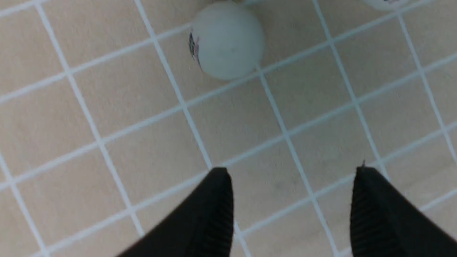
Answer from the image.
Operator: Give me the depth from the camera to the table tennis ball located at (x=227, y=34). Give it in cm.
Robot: About 21.1 cm.
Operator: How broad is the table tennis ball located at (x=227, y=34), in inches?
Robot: It's about 1.5 in across.
